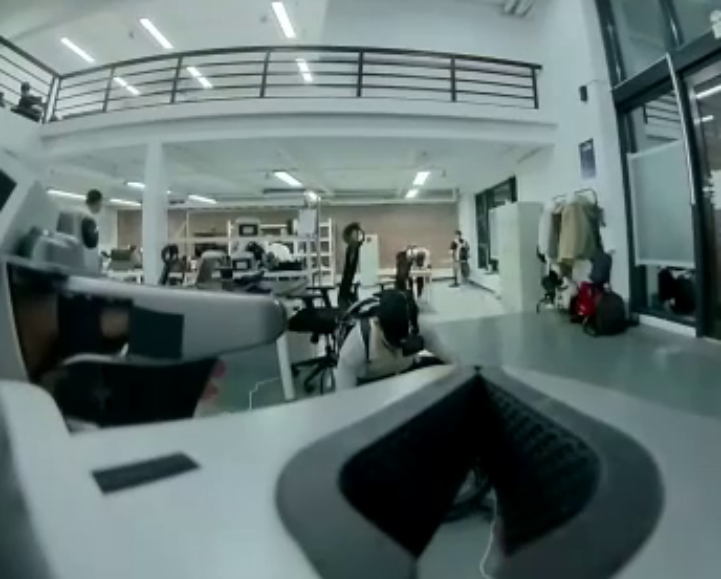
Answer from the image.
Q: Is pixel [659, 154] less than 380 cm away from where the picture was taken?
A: yes
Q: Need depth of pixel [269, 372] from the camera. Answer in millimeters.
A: approx. 2986 mm
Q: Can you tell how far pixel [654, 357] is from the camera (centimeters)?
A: approx. 185.9 cm
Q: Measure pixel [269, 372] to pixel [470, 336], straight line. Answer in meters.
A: approx. 2.050 m
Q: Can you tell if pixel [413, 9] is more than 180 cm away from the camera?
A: yes
